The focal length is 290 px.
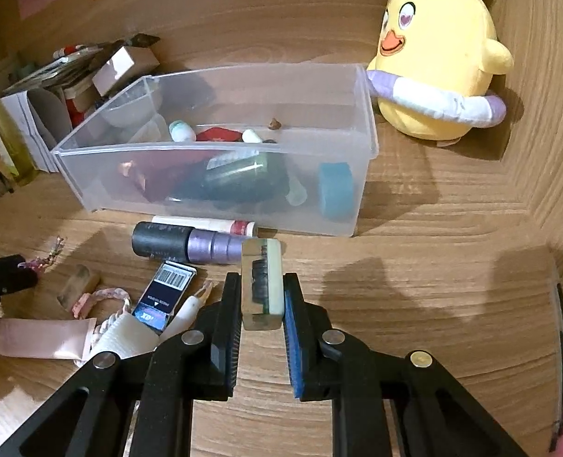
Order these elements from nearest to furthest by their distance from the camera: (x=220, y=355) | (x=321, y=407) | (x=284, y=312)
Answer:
(x=220, y=355)
(x=284, y=312)
(x=321, y=407)

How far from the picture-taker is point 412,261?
18.2 cm

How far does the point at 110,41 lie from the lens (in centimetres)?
31.2

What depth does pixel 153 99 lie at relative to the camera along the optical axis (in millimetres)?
307

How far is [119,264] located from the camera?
0.199 meters

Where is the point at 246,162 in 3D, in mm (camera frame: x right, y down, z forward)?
(-20, -38, 163)

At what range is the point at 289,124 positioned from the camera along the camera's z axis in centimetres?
30.6

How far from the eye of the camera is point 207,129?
1.060 ft

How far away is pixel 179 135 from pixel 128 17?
23.4cm

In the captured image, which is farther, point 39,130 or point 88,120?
point 39,130

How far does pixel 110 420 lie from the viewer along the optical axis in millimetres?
46

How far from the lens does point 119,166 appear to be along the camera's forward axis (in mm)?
186

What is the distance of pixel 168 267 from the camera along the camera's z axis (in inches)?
7.32

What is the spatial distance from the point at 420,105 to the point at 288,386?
0.217m

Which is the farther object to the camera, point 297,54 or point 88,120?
point 297,54

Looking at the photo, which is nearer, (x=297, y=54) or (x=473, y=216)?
(x=473, y=216)

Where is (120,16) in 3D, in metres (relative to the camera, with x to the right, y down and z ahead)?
(-0.230, -0.310, 0.283)

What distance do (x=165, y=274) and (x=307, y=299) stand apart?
9.6 centimetres

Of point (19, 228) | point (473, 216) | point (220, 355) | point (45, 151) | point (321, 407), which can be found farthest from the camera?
point (45, 151)

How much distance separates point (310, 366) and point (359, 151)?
11.2 centimetres

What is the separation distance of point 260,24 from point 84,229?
32.4 centimetres

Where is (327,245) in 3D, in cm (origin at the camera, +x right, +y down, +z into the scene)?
(3.2, 1.2, 19.8)

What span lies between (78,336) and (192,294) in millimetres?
87
